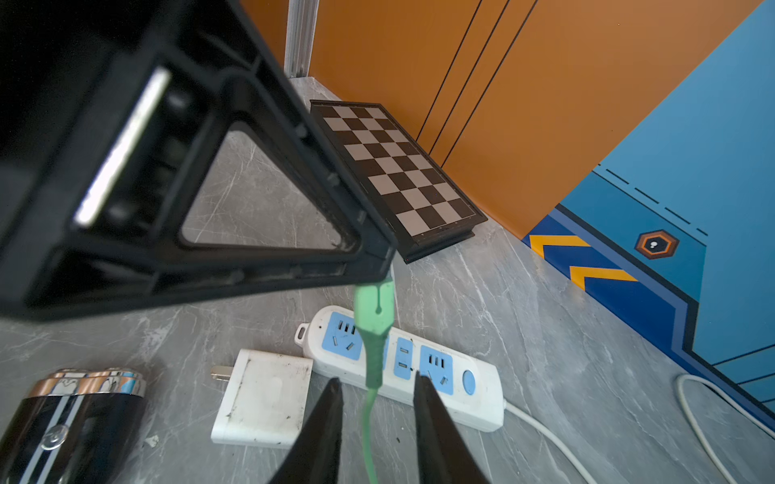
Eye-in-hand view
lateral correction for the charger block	Left: 8 cm.
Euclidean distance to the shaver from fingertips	19 cm.
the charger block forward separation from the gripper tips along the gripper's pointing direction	6 cm.
